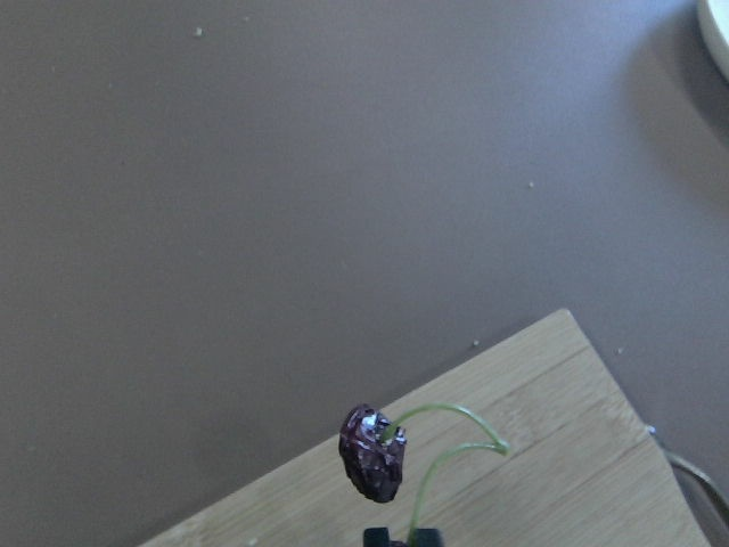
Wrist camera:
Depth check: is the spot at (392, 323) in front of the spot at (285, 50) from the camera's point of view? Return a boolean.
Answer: true
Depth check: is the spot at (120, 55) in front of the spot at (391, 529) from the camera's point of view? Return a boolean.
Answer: false
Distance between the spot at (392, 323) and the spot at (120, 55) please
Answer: 20.7 centimetres
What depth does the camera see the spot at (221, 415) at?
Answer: 22.4 centimetres
